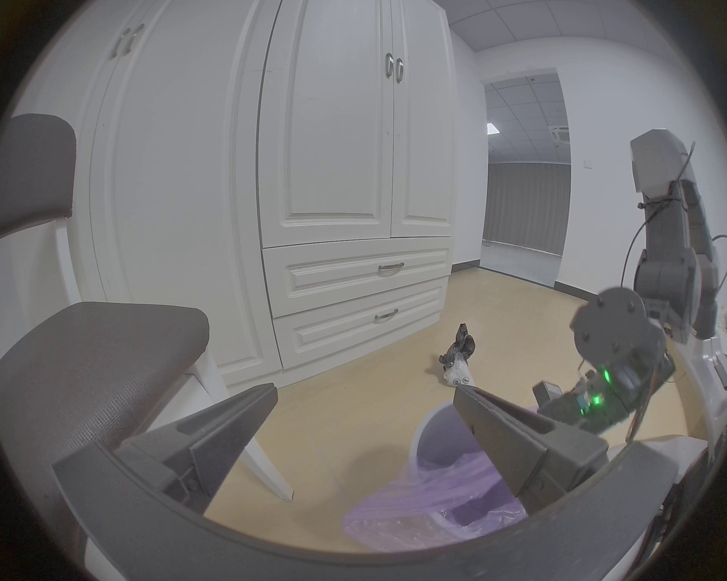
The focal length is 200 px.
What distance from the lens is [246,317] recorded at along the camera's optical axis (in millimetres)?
449

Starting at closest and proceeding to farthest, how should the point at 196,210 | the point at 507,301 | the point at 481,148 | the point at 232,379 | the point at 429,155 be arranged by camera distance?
the point at 196,210
the point at 232,379
the point at 429,155
the point at 507,301
the point at 481,148

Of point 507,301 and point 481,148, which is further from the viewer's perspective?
point 481,148

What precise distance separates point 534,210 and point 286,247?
6837mm

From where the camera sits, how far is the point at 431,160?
2.084 ft

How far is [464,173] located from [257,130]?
199.0 cm

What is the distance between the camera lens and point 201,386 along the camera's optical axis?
0.14 meters

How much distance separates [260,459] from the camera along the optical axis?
0.21 meters

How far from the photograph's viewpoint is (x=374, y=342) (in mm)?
756

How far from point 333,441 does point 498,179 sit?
7.11 m

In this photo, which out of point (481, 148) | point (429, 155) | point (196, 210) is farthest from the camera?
point (481, 148)

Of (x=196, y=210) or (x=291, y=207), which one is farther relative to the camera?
(x=291, y=207)

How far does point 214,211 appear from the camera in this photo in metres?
0.34

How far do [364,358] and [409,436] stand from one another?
351mm

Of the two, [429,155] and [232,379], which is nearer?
[232,379]

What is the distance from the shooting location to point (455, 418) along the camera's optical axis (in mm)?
279

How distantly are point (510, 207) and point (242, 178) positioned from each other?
6.73 m

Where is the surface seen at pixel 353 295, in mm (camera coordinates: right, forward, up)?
(-30, 617, -14)

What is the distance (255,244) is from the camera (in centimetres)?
41.4

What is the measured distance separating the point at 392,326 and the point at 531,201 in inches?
258.93

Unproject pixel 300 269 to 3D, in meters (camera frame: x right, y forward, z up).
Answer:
(-0.163, 0.493, 0.056)

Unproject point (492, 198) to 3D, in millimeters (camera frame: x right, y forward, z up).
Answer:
(3927, 4910, 2827)

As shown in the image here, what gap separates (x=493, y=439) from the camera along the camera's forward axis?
2.10 inches
